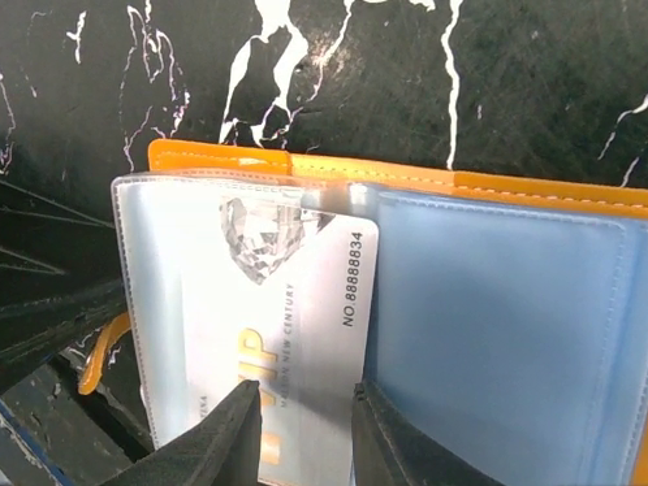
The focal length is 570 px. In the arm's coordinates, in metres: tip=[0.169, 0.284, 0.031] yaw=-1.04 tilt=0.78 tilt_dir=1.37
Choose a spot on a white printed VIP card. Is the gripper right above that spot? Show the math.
White printed VIP card: at (277, 265)
Going straight down, the gripper lands at: (310, 386)
Gap right in the image ~ -0.009 m
Gap up in the image ~ 0.033 m
Image right, in the arm's axes = (cos(yaw), sin(yaw)) = (cos(-1.04), sin(-1.04)) = (0.506, -0.862)
Image up, in the arm's axes = (-sin(yaw), cos(yaw)) = (0.862, 0.506)
Move = gap right * image right + gap up * image up = -0.009 * (0.506, -0.862) + 0.033 * (0.862, 0.506) = (0.024, 0.024) m
Goal = tip + move = (0.169, 0.284) + (0.024, 0.024) = (0.193, 0.308) m
Length of the move = sqrt(0.024**2 + 0.024**2) = 0.034 m
Lined up (within 0.02 m)? 0.034 >= 0.02, so no
